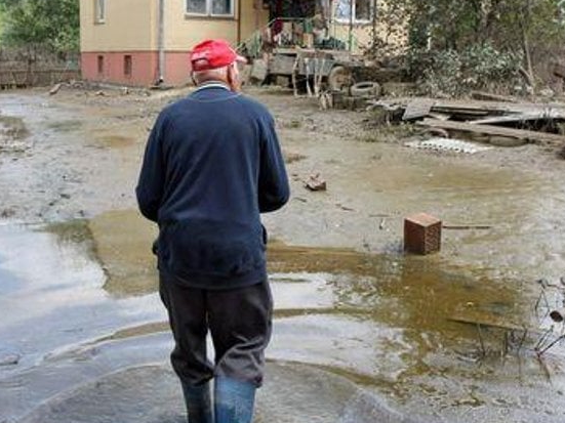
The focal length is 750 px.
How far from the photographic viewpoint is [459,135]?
12.8 meters

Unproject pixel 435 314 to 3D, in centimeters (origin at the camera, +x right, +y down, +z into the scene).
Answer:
(105, 71, 516)

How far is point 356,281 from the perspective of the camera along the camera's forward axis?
5880mm

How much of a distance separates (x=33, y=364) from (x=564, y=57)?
792 inches

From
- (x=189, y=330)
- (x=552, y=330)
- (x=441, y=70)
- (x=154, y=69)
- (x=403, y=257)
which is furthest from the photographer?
(x=154, y=69)

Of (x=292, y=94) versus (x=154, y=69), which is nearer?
(x=292, y=94)

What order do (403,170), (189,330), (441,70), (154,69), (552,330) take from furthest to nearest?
(154,69) → (441,70) → (403,170) → (552,330) → (189,330)

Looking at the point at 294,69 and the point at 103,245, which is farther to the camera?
the point at 294,69

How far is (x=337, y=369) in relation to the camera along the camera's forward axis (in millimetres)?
4369

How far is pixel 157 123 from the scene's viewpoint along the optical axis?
3.19 meters

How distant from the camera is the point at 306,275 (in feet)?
19.8

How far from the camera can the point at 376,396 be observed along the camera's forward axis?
401cm

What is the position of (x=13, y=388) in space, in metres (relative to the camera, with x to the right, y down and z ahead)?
(-1.45, 0.96, 4.07)

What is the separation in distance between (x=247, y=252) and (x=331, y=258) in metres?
3.43

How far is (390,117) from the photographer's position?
14.1 metres

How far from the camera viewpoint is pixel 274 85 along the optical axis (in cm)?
2153

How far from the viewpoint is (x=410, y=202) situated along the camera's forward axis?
836 cm

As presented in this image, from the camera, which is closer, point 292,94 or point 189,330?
point 189,330

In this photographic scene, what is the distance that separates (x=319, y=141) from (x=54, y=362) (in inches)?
344

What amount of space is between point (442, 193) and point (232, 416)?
6168 mm

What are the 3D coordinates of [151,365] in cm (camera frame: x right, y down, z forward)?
(-76, 89, 436)

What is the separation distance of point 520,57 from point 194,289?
15569 mm

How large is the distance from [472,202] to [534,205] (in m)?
0.67
